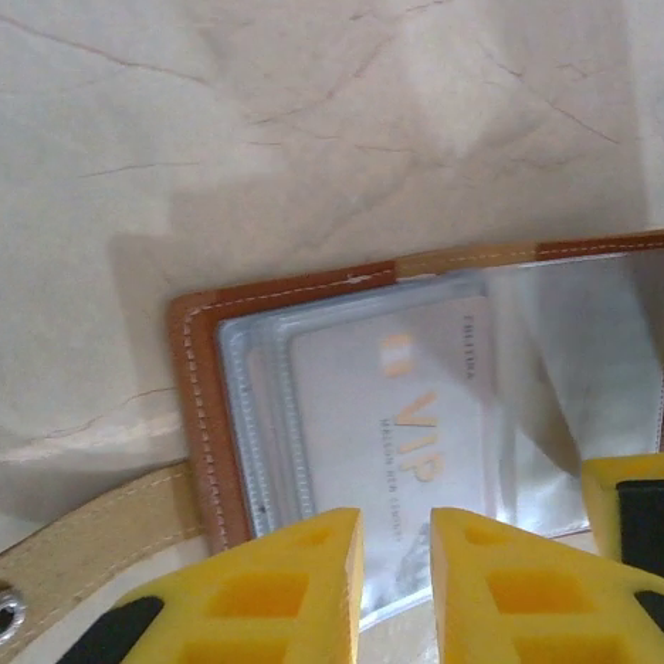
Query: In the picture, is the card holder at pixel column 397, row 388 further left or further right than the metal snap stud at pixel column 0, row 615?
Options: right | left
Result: right
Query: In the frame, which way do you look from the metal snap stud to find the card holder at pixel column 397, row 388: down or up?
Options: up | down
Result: up
